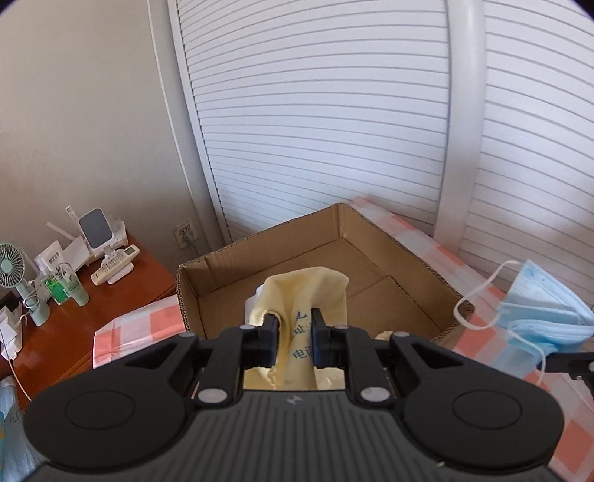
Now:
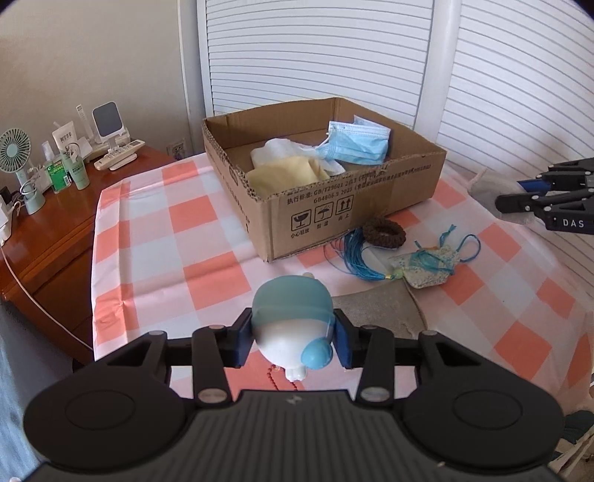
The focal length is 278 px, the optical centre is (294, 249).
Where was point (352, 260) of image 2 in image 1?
hidden
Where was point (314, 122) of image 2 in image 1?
[314, 240]
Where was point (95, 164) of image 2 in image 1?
[92, 278]
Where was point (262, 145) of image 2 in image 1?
[254, 282]
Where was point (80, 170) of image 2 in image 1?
[76, 288]
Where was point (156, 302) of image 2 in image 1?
out of view
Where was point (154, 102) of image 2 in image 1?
[151, 186]
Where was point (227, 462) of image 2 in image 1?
on the gripper
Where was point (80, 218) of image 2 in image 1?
[82, 347]
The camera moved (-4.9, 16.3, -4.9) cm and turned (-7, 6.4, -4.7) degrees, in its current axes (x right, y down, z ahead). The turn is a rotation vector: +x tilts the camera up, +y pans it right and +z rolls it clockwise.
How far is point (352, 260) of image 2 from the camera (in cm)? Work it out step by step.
Match in image 1: hidden, so can't triangulate
Depth: about 26.7 cm
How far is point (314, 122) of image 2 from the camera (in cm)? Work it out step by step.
Match in image 1: (314, 240)
Lens distortion: too large to triangulate
Depth: about 46.1 cm
